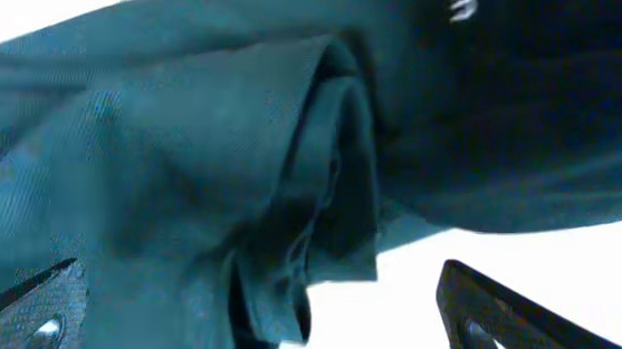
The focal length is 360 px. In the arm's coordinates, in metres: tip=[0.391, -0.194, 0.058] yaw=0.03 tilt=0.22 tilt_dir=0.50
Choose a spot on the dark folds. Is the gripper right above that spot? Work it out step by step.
Dark folds: at (241, 160)
Spot straight below the gripper: (243, 208)
Offset right in the picture ~ 0.000 m
Offset up in the picture ~ 0.019 m
Picture right, in the arm's axes = (cos(yaw), sin(yaw)) = (cos(0.03), sin(0.03)) = (1.000, 0.030)
Picture up, in the arm's axes = (-sin(yaw), cos(yaw)) = (-0.030, 1.000)
Move = offset right * picture right + offset up * picture up = 0.000 * (1.000, 0.030) + 0.019 * (-0.030, 1.000) = (-0.001, 0.019) m
Goal = tip + move = (0.391, -0.194) + (-0.001, 0.019) = (0.390, -0.175) m
Length of the move = sqrt((-0.001)**2 + 0.019**2) = 0.019 m
Lined up (within 0.02 m)? 0.019 < 0.02, so yes
